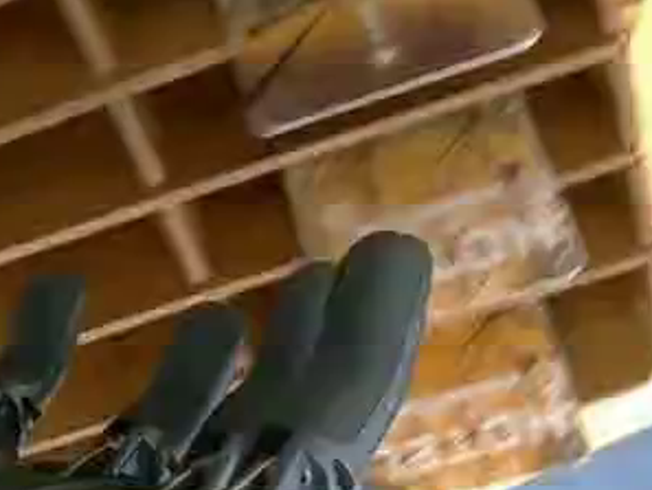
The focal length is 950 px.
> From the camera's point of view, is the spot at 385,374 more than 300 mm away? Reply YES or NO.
NO
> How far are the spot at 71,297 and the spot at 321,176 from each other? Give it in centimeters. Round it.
The Euclidean distance from the spot at 71,297 to the spot at 321,176 measures 6 cm.
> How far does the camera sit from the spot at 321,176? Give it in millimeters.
Looking through the camera, the spot at 321,176 is about 203 mm away.
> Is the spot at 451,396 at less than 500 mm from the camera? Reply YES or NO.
YES
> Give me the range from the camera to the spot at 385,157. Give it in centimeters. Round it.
In this image, the depth of the spot at 385,157 is roughly 20 cm.
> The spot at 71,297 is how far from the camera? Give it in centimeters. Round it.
Seen from the camera, the spot at 71,297 lies at a depth of 18 cm.
